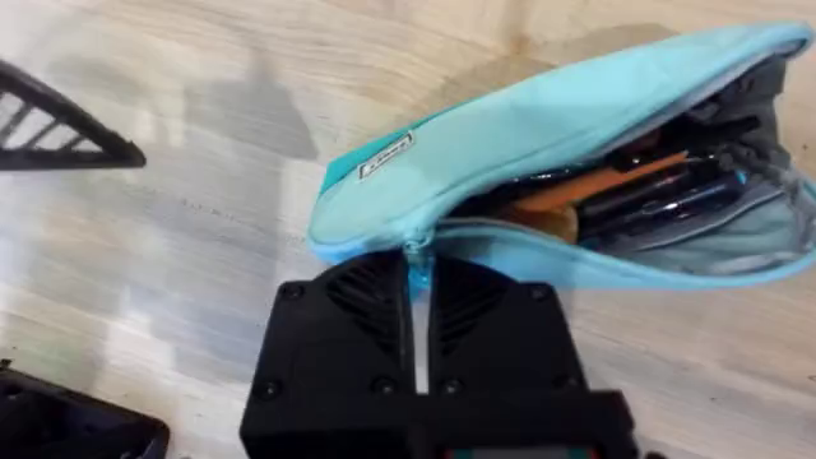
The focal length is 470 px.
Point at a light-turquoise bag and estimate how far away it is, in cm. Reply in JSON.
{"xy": [545, 125], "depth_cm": 18.8}
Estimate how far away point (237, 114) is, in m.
0.279
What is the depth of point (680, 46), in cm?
18.3
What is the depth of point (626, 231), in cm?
22.6
